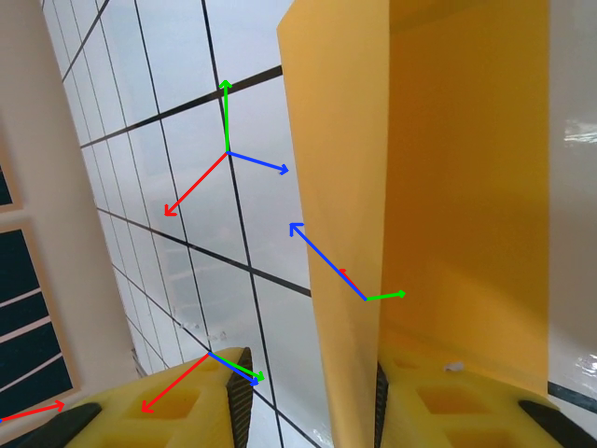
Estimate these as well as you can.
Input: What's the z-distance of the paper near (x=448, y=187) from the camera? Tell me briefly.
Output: It's about 105 millimetres away.
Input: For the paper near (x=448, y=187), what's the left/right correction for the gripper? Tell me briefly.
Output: It comes to 41 millimetres to the right.
